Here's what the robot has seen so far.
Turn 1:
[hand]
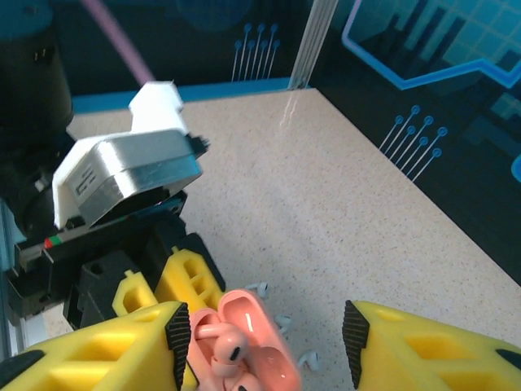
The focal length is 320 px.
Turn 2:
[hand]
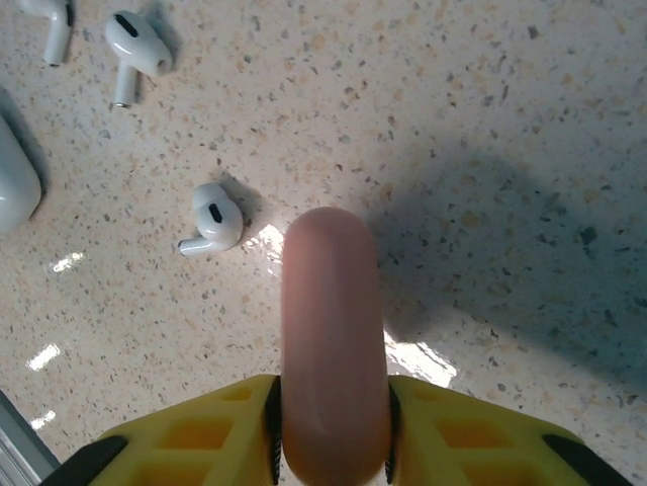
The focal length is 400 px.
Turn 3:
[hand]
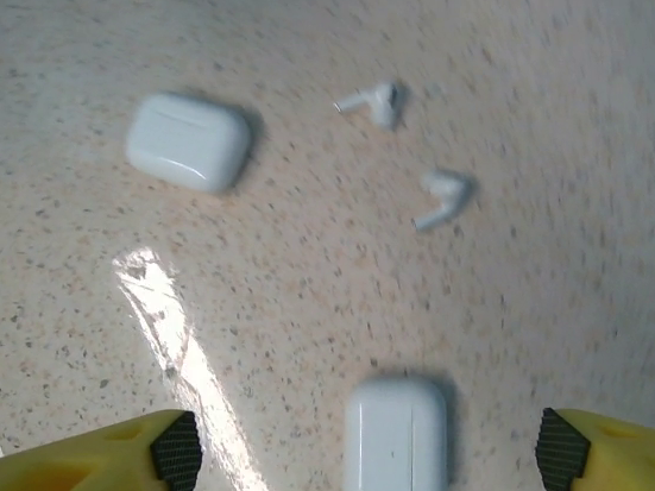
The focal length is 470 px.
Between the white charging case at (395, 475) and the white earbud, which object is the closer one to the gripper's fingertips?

white charging case

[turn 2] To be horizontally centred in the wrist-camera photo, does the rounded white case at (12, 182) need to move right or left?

right

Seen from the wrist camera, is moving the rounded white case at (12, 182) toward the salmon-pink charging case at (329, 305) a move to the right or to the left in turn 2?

right

